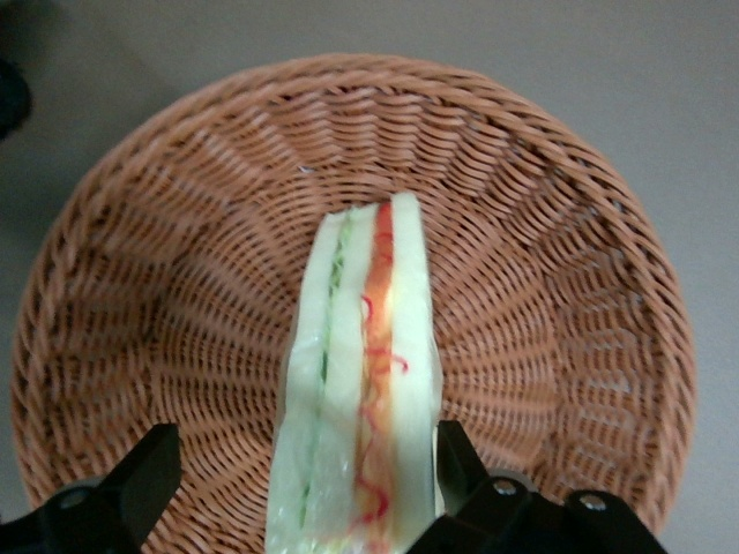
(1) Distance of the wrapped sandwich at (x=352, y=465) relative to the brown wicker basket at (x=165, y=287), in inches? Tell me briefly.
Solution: Looks like 5.2 in.
